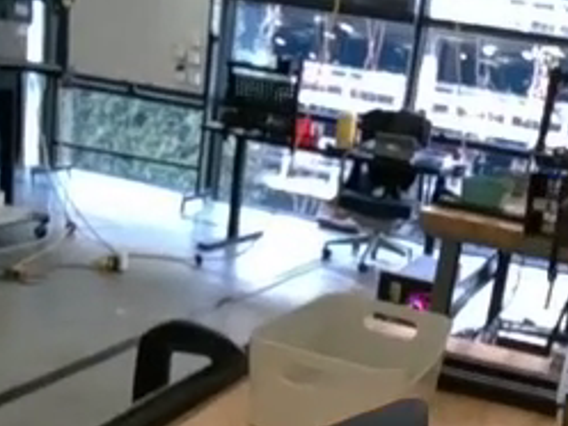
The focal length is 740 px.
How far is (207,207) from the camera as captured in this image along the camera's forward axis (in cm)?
486.6

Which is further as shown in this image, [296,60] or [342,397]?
[296,60]

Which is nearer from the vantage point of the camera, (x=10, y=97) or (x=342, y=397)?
(x=342, y=397)

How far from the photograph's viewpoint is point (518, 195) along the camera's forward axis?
2.194m

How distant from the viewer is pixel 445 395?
741 mm

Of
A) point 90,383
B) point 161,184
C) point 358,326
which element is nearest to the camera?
point 358,326

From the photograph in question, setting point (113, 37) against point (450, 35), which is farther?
point (113, 37)

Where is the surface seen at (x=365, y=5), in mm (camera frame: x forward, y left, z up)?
(4416, -489, 1185)

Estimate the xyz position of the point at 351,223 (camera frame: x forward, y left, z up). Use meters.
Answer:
(4.075, -0.380, -0.059)

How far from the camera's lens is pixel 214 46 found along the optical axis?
15.654ft

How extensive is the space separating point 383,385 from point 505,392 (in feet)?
0.742

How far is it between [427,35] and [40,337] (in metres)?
2.595

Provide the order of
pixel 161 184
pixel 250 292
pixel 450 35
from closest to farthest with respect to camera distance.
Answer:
1. pixel 250 292
2. pixel 450 35
3. pixel 161 184

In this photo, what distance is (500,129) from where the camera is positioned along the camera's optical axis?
13.327 ft

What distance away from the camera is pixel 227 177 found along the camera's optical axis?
15.803ft

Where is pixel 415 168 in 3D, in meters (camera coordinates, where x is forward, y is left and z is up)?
(3.858, -0.693, 0.232)

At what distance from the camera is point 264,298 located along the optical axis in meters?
3.722

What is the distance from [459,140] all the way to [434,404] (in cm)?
356.5

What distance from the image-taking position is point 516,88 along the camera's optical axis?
4.029 metres

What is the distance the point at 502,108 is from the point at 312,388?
12.241 feet

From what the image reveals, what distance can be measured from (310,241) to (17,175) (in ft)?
5.760

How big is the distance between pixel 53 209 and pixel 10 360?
1.858 metres

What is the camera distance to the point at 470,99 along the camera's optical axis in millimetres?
4134
